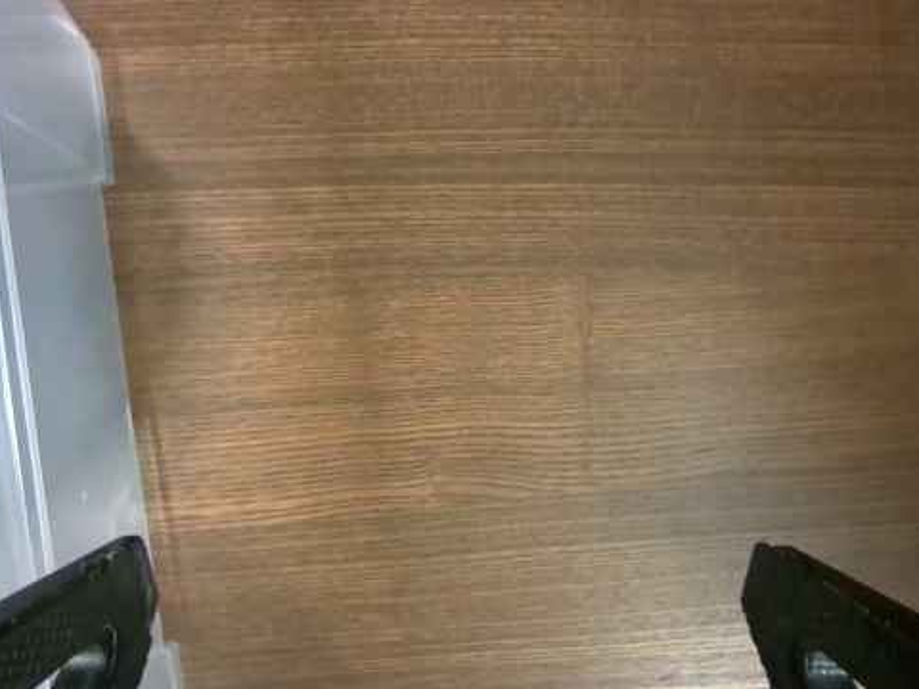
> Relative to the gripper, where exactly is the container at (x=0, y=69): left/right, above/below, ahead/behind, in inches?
4.9 left, then 2.7 up, then 4.3 forward
